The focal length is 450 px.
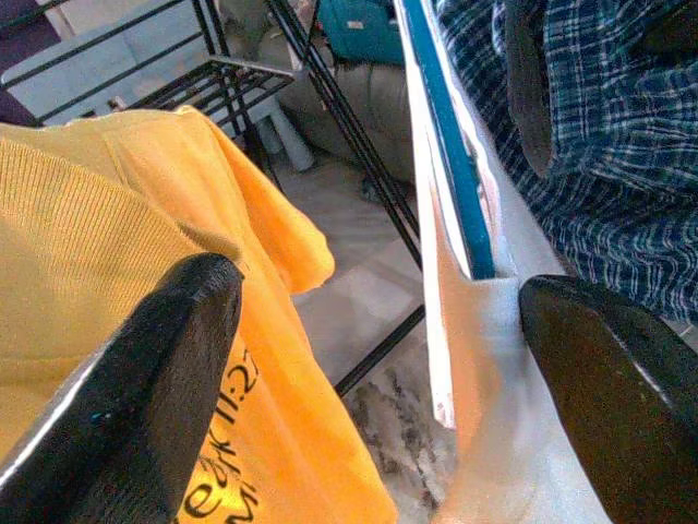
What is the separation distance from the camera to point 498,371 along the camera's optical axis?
0.099 m

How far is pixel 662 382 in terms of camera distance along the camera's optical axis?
0.200ft

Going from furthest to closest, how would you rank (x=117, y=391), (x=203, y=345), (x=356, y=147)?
(x=356, y=147)
(x=203, y=345)
(x=117, y=391)

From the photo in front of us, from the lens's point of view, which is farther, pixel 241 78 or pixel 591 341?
pixel 241 78

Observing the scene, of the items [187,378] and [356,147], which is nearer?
[187,378]

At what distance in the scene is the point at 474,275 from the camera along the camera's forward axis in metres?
0.107

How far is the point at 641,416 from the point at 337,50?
1035 millimetres

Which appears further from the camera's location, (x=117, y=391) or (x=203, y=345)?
(x=203, y=345)

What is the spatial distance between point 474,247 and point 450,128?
45mm

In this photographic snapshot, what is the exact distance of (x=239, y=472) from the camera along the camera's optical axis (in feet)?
0.840

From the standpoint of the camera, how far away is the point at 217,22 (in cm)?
92.6

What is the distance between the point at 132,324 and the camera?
6.8 cm

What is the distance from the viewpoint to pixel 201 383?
78 mm

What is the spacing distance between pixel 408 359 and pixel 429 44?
0.763m

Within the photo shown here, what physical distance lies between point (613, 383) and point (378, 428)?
2.619ft

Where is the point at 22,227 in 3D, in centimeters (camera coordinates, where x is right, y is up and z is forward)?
(-10.4, 1.1, 13.9)

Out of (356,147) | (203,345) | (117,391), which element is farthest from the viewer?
(356,147)

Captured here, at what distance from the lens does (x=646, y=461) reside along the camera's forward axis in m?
0.063

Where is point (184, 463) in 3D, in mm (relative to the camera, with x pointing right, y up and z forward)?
(-28, -34, 74)

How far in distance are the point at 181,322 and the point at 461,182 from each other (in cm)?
8.4

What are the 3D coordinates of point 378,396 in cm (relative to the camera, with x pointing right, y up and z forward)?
(5.1, -25.8, 84.5)

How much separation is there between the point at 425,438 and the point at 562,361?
2.487 feet

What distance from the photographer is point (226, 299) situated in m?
0.092
